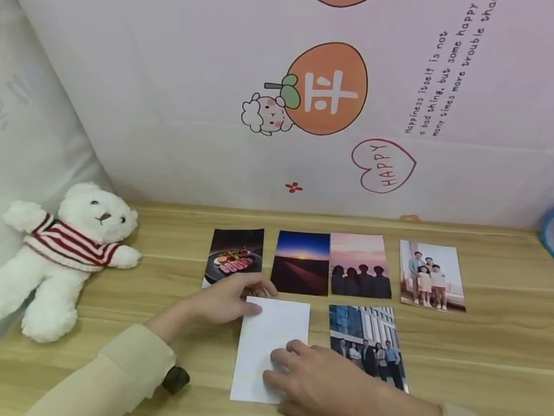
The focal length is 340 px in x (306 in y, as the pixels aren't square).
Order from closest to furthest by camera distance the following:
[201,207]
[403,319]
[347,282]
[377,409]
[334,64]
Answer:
[377,409]
[334,64]
[403,319]
[347,282]
[201,207]

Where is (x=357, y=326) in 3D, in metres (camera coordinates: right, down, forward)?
(0.126, 0.206, 0.537)

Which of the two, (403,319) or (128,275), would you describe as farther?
(128,275)

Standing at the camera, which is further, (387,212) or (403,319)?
(387,212)

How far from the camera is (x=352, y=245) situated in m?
0.657

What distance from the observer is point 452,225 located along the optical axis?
70.7 centimetres

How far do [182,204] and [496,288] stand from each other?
2.041 ft

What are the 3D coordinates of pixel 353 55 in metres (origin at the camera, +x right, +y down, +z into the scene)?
(0.105, -0.235, 0.460)

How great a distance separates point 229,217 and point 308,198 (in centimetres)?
17.2

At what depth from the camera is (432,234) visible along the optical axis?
0.688 meters

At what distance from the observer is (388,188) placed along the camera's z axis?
644 millimetres

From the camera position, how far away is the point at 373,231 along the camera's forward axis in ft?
2.260

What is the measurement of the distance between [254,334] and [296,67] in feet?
1.430

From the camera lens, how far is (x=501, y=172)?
1.894 ft

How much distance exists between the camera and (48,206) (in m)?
0.594

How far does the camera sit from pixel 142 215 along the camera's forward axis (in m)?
0.731

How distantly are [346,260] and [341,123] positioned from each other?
0.899ft

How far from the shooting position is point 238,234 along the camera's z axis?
0.690 meters

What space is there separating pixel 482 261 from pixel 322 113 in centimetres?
42.6

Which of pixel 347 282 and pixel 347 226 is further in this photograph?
pixel 347 226

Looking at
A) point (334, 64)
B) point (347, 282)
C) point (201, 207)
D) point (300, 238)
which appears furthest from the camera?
point (201, 207)

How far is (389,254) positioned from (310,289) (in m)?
0.174

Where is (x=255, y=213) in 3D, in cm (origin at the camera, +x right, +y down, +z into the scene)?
(-4.6, 1.2, 72.9)
